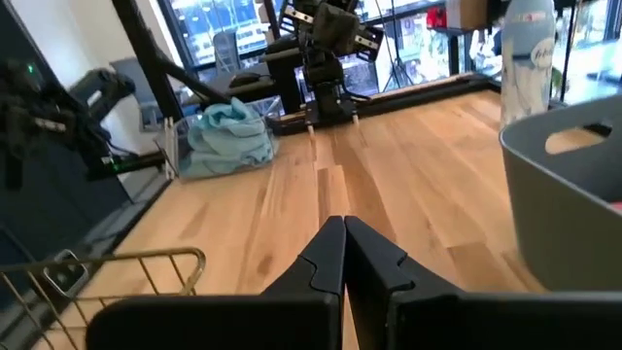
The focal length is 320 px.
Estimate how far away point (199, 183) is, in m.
0.63
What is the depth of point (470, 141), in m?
0.52
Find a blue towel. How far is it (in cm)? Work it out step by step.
Pixel: (229, 141)
Opposite edges: (190, 145), (265, 127)
Apparent span = sqrt((265 - 190)**2 + (145 - 127)**2) = 77 px
Physical span ~ 15.2 cm
Distance from the camera = focal length * physical span / apparent span = 320 * 15.2 / 77 = 63.2 cm
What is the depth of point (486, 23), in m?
2.20
